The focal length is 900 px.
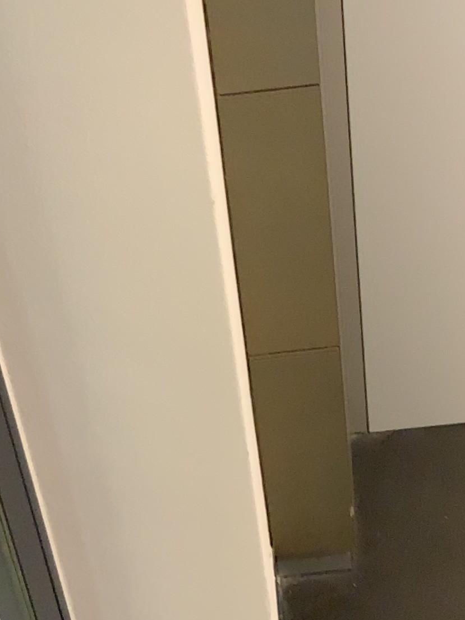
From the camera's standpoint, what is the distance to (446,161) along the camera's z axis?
6.76 ft

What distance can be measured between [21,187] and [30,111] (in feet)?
0.33

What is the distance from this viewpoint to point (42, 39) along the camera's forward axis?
1.08 m

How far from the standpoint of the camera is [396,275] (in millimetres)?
2206

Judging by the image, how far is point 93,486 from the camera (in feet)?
4.58

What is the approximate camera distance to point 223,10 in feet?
4.63

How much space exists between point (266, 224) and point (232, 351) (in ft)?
1.14

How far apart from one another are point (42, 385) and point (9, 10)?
522 mm

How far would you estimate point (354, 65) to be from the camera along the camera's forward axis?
1.95 m

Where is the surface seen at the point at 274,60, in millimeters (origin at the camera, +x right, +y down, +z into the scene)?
(68, -405, 1451)

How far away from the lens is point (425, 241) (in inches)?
85.0

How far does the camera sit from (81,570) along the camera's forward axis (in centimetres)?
148

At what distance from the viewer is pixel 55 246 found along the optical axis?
3.96 feet

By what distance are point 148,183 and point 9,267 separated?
224mm

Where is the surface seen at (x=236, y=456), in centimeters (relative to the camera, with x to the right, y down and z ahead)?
(1, 23, 140)

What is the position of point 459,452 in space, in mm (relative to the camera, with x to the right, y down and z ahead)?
(582, 365, 2290)

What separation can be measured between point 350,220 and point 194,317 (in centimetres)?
91
